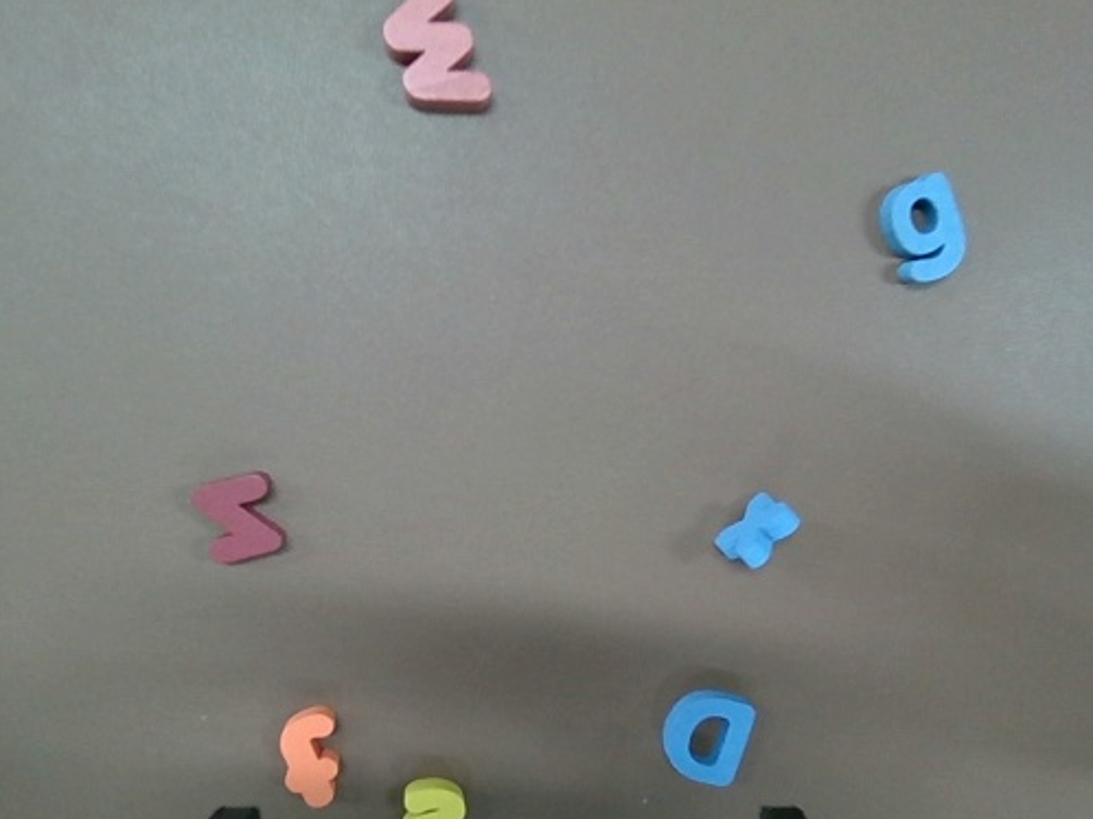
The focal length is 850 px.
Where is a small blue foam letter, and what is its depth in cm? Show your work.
Position in the image: (697, 708)
Edges: (691, 777), (720, 692)
Apparent size = sqrt((720 - 691)^2 + (777 - 692)^2) = 90 px
Physical size: about 3.2 cm
Distance = focal length * physical size / apparent size = 850 * 3.2 / 90 = 30.2 cm
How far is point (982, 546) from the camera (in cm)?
30.9
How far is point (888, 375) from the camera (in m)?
0.292
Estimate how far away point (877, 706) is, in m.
0.312
